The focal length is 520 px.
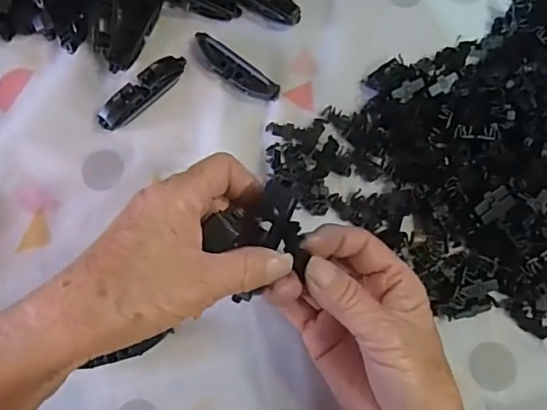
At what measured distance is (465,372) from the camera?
0.36 meters

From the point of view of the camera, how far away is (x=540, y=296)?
0.35 meters

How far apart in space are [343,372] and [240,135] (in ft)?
0.62

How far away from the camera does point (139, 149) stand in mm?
389

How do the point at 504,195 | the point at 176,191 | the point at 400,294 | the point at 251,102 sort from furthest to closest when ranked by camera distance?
the point at 251,102
the point at 504,195
the point at 400,294
the point at 176,191

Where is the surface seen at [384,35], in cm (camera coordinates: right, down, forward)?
(8.9, -13.7, 41.3)

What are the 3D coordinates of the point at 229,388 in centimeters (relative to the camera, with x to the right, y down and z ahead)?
(-3.0, 12.2, 35.0)

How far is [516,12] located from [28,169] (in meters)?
0.41

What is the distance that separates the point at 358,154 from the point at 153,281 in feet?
0.69

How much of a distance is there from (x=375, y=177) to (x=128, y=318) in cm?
22.5

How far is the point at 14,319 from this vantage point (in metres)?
0.23

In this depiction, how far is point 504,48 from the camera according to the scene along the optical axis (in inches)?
15.77

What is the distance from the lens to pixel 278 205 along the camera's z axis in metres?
0.27

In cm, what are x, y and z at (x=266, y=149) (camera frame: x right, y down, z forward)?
(-0.5, -4.2, 38.9)

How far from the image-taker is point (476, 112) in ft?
1.22

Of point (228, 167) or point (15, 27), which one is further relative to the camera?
point (15, 27)

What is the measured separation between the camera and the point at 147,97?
0.39 meters

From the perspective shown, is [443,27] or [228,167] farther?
[443,27]

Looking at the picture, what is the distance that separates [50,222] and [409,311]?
0.846 ft

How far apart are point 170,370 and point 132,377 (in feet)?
0.09

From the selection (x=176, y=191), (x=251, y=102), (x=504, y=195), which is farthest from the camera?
(x=251, y=102)

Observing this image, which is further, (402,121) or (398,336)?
(402,121)

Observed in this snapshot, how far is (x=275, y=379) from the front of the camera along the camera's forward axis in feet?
1.15
